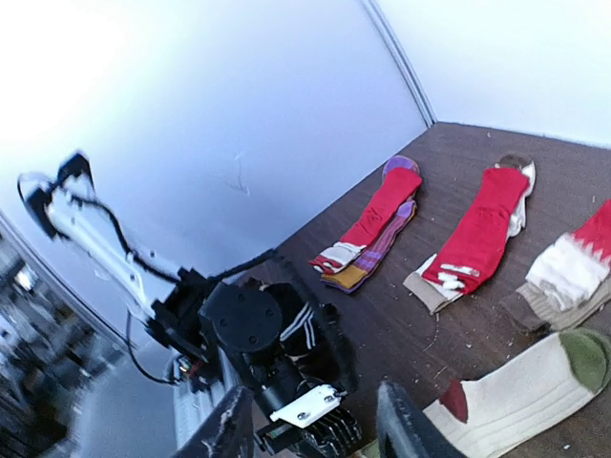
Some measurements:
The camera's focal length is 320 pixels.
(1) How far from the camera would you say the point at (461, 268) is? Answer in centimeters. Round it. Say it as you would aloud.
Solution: Thirty-eight centimetres
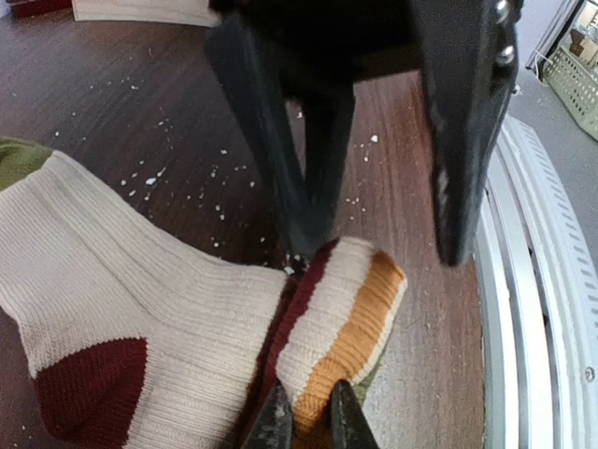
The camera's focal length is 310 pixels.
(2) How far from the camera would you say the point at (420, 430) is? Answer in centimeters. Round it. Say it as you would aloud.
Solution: Eleven centimetres
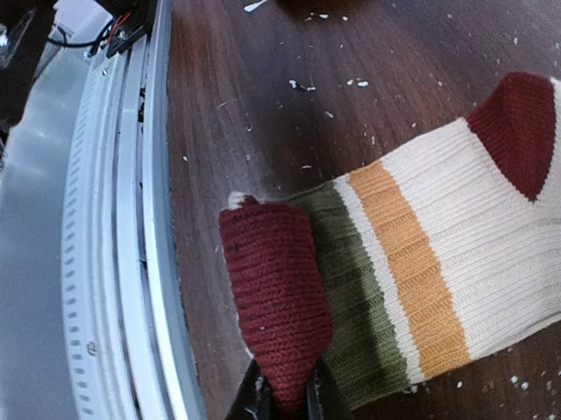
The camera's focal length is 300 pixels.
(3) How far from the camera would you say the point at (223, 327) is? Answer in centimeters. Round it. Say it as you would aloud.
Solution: Thirteen centimetres
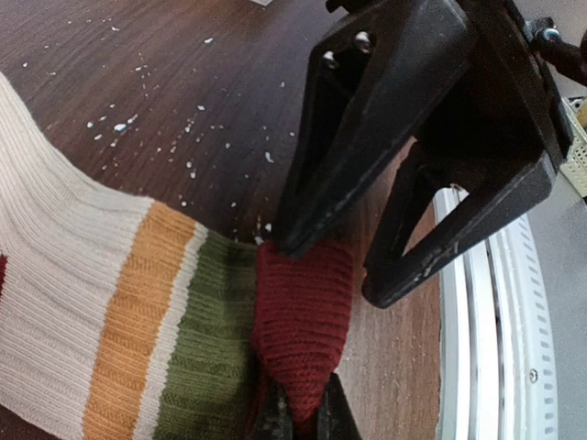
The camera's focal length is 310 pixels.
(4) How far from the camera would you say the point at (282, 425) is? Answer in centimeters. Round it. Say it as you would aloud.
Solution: Six centimetres
